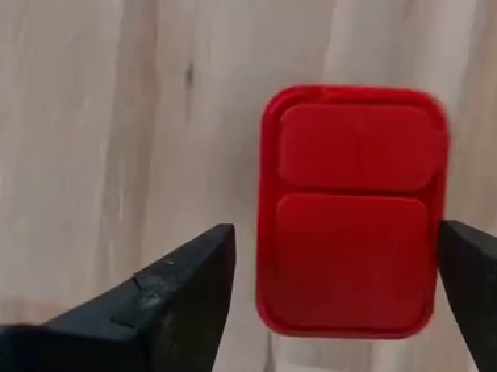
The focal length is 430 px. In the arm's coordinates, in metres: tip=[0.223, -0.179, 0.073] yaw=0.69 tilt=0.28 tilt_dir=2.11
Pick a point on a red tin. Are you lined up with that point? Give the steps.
Red tin: pixel (351, 209)
Going straight down, the gripper lands at: (331, 238)
Error right in the picture ≈ 0.004 m
Error up in the picture ≈ 0.008 m
Picture right, in the arm's axes = (cos(yaw), sin(yaw)) = (cos(0.69), sin(0.69)) = (0.771, 0.637)
Picture up, in the arm's axes = (-sin(yaw), cos(yaw)) = (-0.637, 0.771)
Move = error right · picture right + error up · picture up = 0.004 · (0.771, 0.637) + 0.008 · (-0.637, 0.771) = (-0.002, 0.009) m
Target = tip + move = (0.223, -0.179) + (-0.002, 0.009) = (0.221, -0.170) m
Distance to move = √((-0.002)² + 0.009²) = 0.009 m
Lined up (within 0.02 m)? 0.009 < 0.02, so yes
